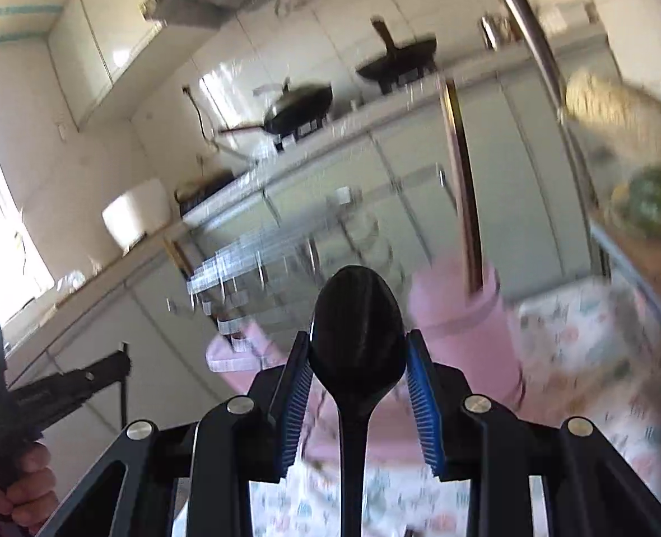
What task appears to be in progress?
A spoon appears to be being handled by a gripper near a pink rack, possibly to be put away.
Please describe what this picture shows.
A black gripper holds a black spoon in front of a pink rack with holders on a patterned tablecloth, in a kitchen with pale cabinets and pans on the far counter.
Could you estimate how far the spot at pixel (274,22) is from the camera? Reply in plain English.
Looks like 49.9 inches.
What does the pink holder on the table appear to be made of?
It appears to be made of plastic.
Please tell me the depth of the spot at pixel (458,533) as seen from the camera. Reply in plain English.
Close to 7.7 inches.
